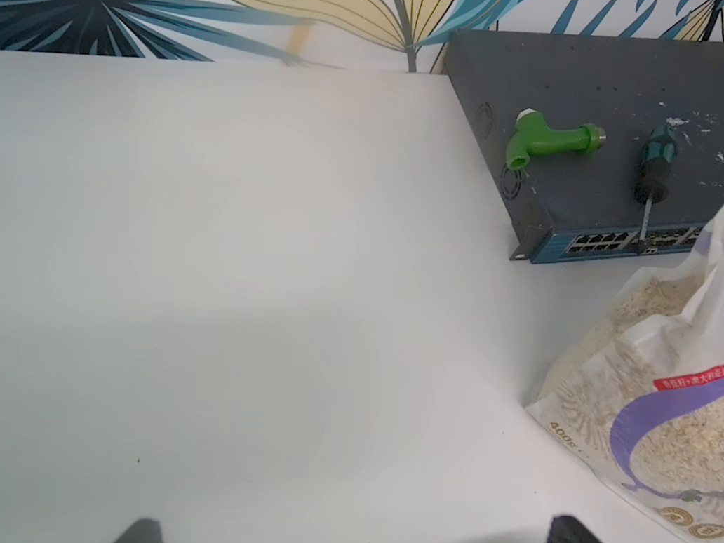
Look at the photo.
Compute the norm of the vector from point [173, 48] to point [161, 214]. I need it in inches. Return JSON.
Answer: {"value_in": 8.8}
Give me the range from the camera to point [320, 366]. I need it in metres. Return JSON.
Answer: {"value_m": 0.355}
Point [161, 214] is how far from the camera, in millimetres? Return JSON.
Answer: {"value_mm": 402}
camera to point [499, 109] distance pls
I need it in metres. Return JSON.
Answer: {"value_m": 0.488}
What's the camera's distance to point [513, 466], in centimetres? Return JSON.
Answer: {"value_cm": 34.1}
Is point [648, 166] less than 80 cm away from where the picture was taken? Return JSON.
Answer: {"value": true}
